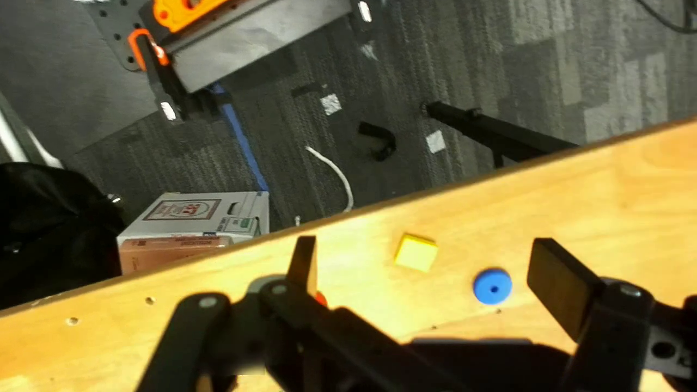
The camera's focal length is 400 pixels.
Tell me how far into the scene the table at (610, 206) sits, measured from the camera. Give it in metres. 0.371 m.
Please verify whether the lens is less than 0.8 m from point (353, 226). Yes.
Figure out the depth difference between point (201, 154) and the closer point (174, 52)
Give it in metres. 0.797 m.
